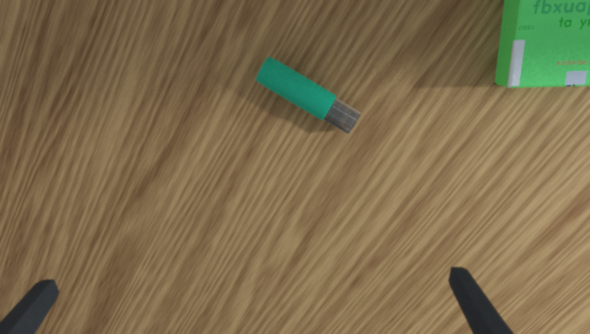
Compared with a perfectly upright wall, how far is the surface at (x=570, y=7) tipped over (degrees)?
approx. 90 deg

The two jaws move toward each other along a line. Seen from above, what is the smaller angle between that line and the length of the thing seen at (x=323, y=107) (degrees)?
approx. 31 deg

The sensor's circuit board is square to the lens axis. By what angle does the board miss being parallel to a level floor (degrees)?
approx. 20 deg

